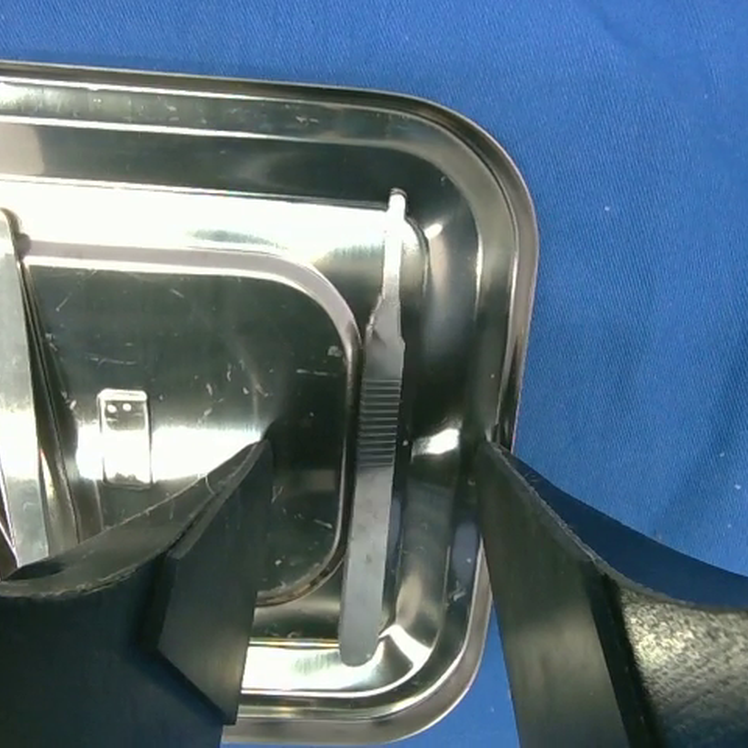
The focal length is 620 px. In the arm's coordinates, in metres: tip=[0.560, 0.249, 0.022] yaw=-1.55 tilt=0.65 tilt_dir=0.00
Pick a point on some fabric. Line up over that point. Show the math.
Fabric: at (683, 136)
Going straight down, the gripper lands at: (372, 457)
Gap right in the picture ~ 0.069 m
Gap up in the picture ~ 0.075 m
Picture right, in the arm's axes = (cos(yaw), sin(yaw)) = (cos(-1.55), sin(-1.55)) = (0.021, -1.000)
Picture up, in the arm's axes = (-sin(yaw), cos(yaw)) = (1.000, 0.021)
Move = gap right * picture right + gap up * picture up = 0.069 * (0.021, -1.000) + 0.075 * (1.000, 0.021) = (0.076, -0.067) m
Goal = tip + move = (0.560, 0.249) + (0.076, -0.067) = (0.636, 0.182) m
Distance to move = sqrt(0.076**2 + (-0.067)**2) = 0.101 m
Already lined up (within 0.02 m)? 0.101 >= 0.02, so no
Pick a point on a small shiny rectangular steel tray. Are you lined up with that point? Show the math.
Small shiny rectangular steel tray: at (201, 229)
Going straight down, the gripper lands at: (372, 457)
Gap right in the picture ~ -0.036 m
Gap up in the picture ~ 0.054 m
Picture right, in the arm's axes = (cos(yaw), sin(yaw)) = (cos(-1.55), sin(-1.55)) = (0.021, -1.000)
Picture up, in the arm's axes = (-sin(yaw), cos(yaw)) = (1.000, 0.021)
Move = gap right * picture right + gap up * picture up = -0.036 * (0.021, -1.000) + 0.054 * (1.000, 0.021) = (0.053, 0.037) m
Goal = tip + move = (0.560, 0.249) + (0.053, 0.037) = (0.613, 0.286) m
Distance to move = sqrt(0.053**2 + 0.037**2) = 0.065 m
Lined up (within 0.02 m)? 0.065 >= 0.02, so no
